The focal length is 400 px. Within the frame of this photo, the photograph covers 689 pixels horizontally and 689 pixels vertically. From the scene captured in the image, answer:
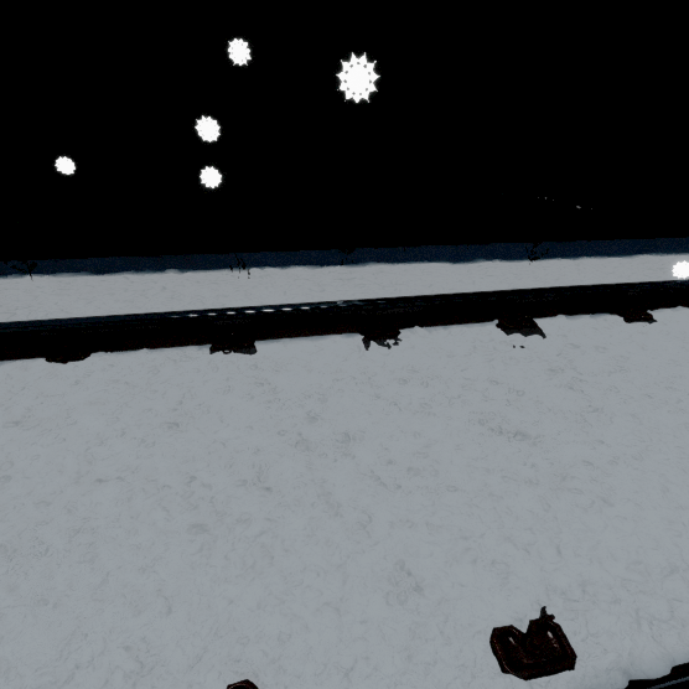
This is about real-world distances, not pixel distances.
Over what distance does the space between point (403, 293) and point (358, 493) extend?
6.11 ft

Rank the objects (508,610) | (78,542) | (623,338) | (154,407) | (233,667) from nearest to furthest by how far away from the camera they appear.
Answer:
(233,667) → (508,610) → (78,542) → (154,407) → (623,338)

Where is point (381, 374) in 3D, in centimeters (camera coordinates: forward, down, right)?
(228, 18, 21)

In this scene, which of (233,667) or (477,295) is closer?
(233,667)

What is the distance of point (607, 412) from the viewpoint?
205 centimetres

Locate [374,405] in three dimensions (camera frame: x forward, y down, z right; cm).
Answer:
(205, 32, 16)

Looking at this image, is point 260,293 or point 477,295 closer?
point 477,295

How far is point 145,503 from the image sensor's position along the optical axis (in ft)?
4.97

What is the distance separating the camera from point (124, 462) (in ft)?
5.55

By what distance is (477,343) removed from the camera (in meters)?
2.57

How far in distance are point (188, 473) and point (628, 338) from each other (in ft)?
9.20

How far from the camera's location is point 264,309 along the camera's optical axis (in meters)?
2.43

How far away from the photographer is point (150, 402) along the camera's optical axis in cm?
201

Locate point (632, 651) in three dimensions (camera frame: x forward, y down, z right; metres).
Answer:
(1.16, 0.91, 0.85)

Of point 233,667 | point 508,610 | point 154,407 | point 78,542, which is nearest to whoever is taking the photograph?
point 233,667

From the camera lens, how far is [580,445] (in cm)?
185

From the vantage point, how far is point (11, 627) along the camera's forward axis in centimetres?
115

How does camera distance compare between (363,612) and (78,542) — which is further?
(78,542)

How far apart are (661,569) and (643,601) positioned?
170 mm

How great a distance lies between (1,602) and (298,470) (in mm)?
1024

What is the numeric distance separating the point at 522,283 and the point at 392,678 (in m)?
3.01

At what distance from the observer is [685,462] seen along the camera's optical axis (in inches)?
71.2

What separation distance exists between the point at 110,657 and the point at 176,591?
0.71 ft
